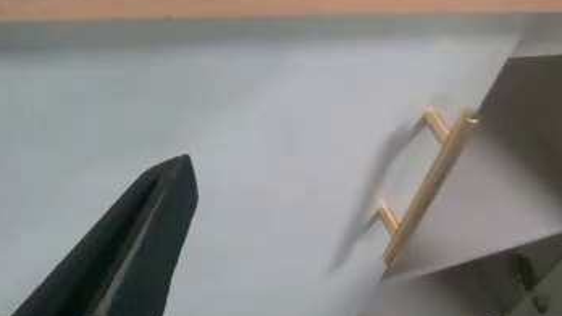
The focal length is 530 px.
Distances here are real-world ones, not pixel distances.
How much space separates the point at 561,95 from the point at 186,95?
63.5 cm

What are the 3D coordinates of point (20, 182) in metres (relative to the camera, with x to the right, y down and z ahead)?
(-0.091, 0.009, 0.200)

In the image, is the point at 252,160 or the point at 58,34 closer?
the point at 58,34

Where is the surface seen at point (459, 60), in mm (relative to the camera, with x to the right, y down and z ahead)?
(92, -50, 264)

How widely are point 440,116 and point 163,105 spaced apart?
16.4 centimetres

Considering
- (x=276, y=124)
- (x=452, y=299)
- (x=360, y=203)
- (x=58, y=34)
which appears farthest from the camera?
(x=452, y=299)

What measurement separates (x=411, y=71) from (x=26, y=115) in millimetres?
164

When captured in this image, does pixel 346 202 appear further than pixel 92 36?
Yes

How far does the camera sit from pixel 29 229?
222mm

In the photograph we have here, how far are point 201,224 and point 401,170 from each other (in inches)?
5.12

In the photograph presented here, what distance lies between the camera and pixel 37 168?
0.198 m

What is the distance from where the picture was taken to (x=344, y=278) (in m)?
0.410

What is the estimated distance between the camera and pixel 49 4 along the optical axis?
0.142 m

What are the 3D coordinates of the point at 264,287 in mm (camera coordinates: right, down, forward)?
(-11, 89, 360)

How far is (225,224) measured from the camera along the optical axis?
28.1 cm

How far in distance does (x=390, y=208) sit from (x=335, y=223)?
0.161 ft

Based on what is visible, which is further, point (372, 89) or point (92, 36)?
point (372, 89)

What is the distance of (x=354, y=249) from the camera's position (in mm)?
380

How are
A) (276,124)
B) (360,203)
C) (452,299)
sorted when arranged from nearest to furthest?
(276,124)
(360,203)
(452,299)

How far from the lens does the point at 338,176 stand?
0.294 metres

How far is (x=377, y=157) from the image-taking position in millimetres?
299

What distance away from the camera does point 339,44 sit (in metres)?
0.219

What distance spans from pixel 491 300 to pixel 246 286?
0.646 meters
